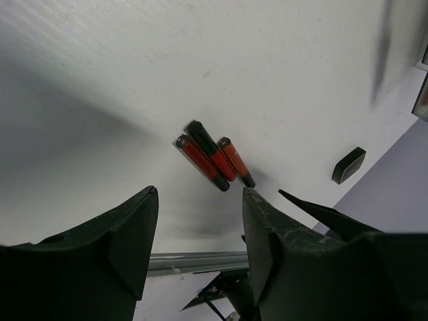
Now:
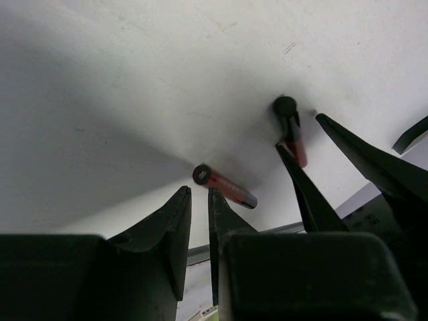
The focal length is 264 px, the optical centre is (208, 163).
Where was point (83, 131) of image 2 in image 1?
[70, 110]
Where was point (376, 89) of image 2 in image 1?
[288, 116]
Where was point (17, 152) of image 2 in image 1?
[27, 117]
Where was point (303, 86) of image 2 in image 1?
[223, 103]
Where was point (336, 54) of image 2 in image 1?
[242, 83]
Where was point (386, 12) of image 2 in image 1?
[271, 59]
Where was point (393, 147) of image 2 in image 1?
[332, 178]
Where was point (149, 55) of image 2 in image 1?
[113, 66]
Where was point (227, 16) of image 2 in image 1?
[159, 49]
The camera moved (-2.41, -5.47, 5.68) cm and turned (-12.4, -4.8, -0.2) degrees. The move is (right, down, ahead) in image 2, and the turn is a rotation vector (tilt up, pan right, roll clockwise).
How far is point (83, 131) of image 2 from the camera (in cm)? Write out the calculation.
Same point in image 1: (70, 110)
Lens distortion: small
Without the rotation = (70, 110) rotated by (12.4, 4.8, 0.2) degrees = (89, 50)
Disparity in y = 50 − 131 = -81 px
Pixels from centre = 50 − 163 = -113 px
Depth = (focal length × move down − pixels from centre × move ahead) ÷ disparity = (264 × (-5.47) − (-113) × 5.68) ÷ (-81) = (-1444.08 − (-641.84)) ÷ (-81) = -802.24 ÷ (-81) = 9.9 cm
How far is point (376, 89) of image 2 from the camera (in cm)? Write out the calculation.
Same point in image 1: (288, 116)
Lens distortion: small
Without the rotation = (288, 116) rotated by (12.4, 4.8, 0.2) degrees = (320, 51)
Disparity in x = 320 − 376 = -56 px
Pixels from centre = 320 − 208 = 112 px
Depth = (focal length × move right − pixels from centre × move ahead) ÷ disparity = (264 × (-2.41) − 112 × 5.68) ÷ (-56) = (-636.24 − 636.16) ÷ (-56) = -1272.4 ÷ (-56) = 22.7 cm
